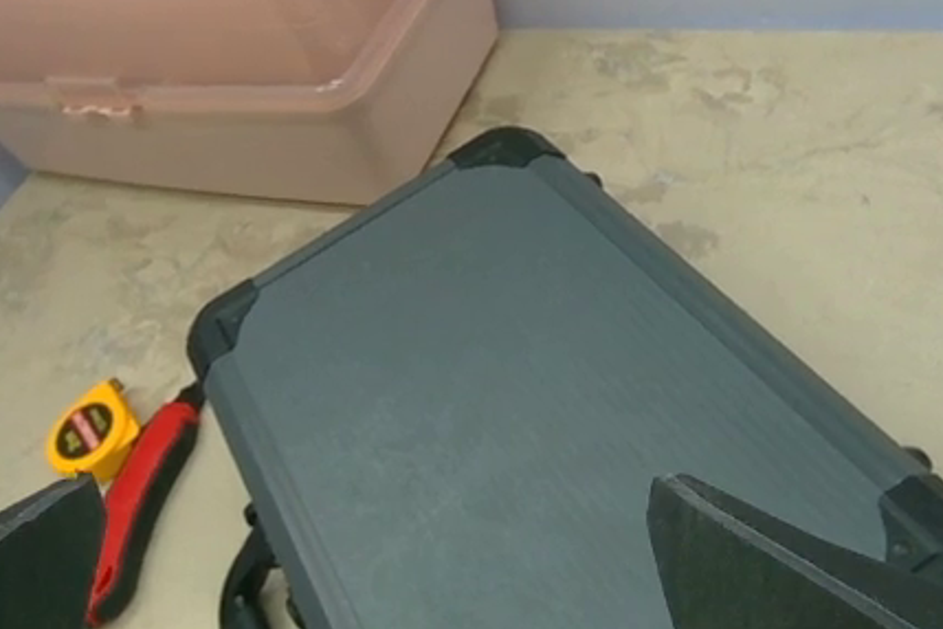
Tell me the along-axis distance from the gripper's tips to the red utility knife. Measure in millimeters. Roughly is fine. 264 mm
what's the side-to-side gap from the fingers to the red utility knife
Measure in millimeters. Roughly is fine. Left by 124 mm
